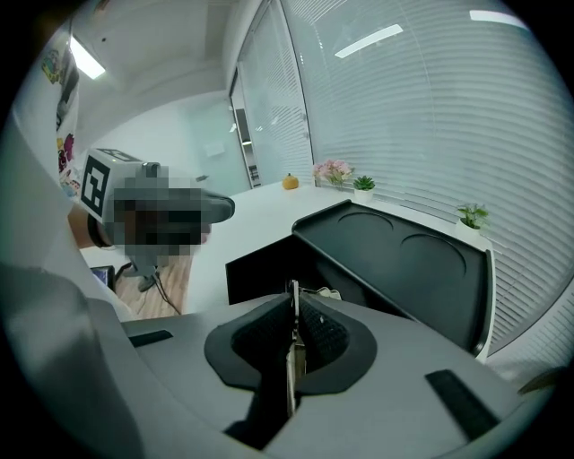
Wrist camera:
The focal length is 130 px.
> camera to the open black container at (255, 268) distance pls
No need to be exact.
8 inches
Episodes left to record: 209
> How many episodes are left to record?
There are 209 episodes left to record.
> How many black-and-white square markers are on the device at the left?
There is one clearly visible marker on it.
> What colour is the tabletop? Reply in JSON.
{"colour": "white"}
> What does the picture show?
A gripper's wide-angle view of a white table with a black box and a black tray on it, small potted plants by a window with blinds, and another hand-held device at the left.
